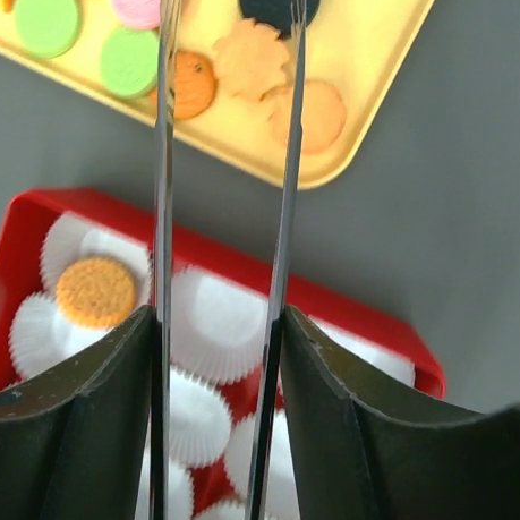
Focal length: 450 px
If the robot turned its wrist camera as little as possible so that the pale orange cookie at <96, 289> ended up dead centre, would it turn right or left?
Left

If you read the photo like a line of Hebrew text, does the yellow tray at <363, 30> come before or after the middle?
Before

